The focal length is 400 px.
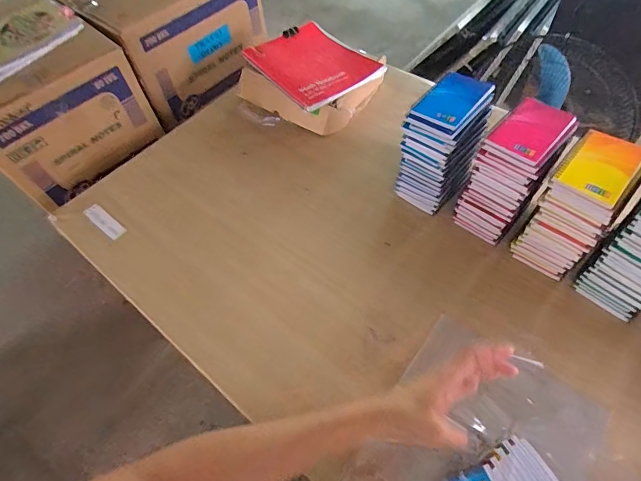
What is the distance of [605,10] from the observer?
69.09 inches

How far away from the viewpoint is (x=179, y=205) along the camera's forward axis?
3.046 feet

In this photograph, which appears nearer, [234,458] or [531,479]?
[234,458]

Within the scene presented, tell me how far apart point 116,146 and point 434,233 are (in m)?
0.818

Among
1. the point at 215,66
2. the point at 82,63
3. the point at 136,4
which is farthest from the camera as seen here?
the point at 215,66

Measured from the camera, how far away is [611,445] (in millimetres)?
525

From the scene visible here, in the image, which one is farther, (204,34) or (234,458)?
(204,34)

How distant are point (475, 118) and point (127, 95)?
0.804 meters

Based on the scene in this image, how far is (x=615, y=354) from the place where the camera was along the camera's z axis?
0.593 meters

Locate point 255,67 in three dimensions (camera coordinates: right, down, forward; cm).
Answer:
(-16.3, -43.2, 98.9)

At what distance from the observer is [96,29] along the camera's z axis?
0.898m

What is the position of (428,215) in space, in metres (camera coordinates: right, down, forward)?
(0.207, -0.047, 0.765)

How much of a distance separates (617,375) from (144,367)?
1.698 metres

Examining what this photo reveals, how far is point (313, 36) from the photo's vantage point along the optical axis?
1.019 m

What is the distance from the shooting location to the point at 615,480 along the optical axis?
19.79 inches

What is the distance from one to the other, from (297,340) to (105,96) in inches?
28.73

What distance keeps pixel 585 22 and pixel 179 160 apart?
195.7 cm

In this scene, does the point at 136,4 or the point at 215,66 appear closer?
the point at 136,4

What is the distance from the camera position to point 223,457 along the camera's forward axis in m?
0.357

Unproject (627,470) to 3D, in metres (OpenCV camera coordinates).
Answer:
(0.392, 0.293, 0.506)

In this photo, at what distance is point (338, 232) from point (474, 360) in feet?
1.295

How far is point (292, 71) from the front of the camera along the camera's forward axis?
99.3 centimetres

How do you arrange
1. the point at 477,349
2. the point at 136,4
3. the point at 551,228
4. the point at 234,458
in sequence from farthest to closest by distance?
the point at 136,4 → the point at 551,228 → the point at 477,349 → the point at 234,458
